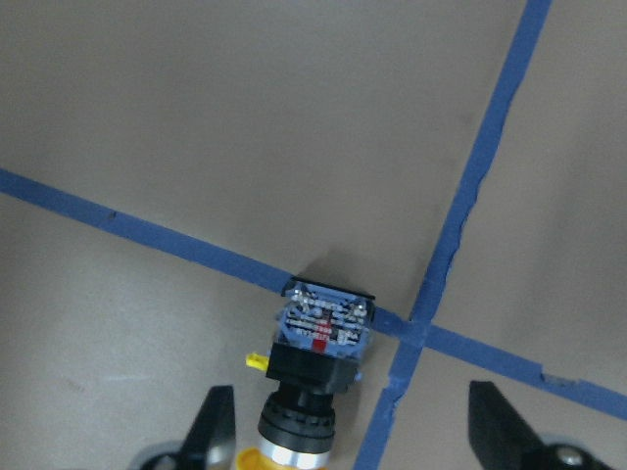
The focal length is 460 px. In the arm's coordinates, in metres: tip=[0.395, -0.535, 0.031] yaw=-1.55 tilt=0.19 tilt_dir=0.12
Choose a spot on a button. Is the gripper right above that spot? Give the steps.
Button: at (321, 333)
Going straight down, the gripper lands at: (348, 395)
Offset right in the picture ≈ -0.009 m
Offset up in the picture ≈ 0.023 m
Picture right, in the arm's axes = (cos(yaw), sin(yaw)) = (cos(-1.55), sin(-1.55)) = (0.021, -1.000)
Picture up, in the arm's axes = (-sin(yaw), cos(yaw)) = (1.000, 0.021)
Move = offset right * picture right + offset up * picture up = -0.009 * (0.021, -1.000) + 0.023 * (1.000, 0.021) = (0.023, 0.009) m
New position = tip + move = (0.395, -0.535) + (0.023, 0.009) = (0.418, -0.526) m
Distance to move = sqrt(0.023^2 + 0.009^2) = 0.025 m
Lined up (within 0.02 m)? 0.025 >= 0.02, so no
